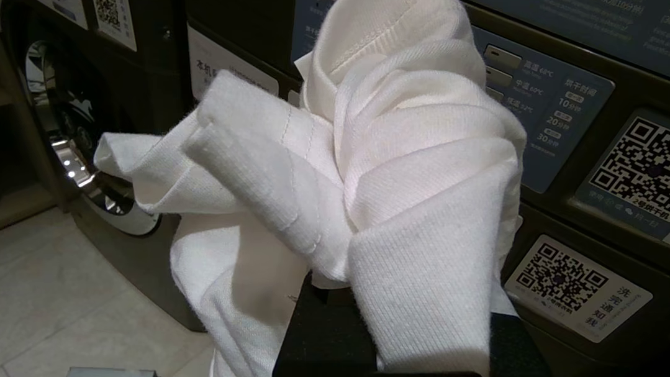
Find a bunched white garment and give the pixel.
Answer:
(388, 155)

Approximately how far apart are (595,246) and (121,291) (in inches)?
54.56

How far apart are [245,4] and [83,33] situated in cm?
45.4

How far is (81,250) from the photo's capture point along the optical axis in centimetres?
142.1

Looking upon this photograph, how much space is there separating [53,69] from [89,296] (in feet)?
2.40

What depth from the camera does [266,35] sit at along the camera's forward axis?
443 mm

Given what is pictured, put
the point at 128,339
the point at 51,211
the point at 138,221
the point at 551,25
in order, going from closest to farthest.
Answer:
1. the point at 551,25
2. the point at 138,221
3. the point at 128,339
4. the point at 51,211

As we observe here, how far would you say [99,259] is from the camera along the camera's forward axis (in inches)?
55.40

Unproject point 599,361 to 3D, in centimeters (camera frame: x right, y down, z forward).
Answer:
(27.3, 17.9, 39.6)

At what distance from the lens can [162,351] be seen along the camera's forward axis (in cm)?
119.8

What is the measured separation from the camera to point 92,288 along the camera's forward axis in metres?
1.32

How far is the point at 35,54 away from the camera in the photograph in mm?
929

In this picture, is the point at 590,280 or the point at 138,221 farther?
the point at 138,221

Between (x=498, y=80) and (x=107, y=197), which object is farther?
(x=107, y=197)

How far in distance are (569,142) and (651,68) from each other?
2.83 inches

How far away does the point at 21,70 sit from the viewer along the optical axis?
3.371 ft

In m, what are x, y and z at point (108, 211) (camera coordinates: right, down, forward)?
(-0.606, 0.062, 1.094)

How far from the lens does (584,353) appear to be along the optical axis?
40.0cm
